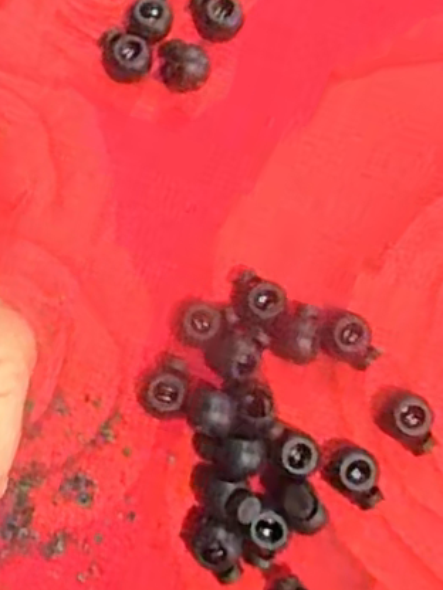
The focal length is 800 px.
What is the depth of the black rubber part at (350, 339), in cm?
26.1
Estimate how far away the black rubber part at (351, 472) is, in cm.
25.2
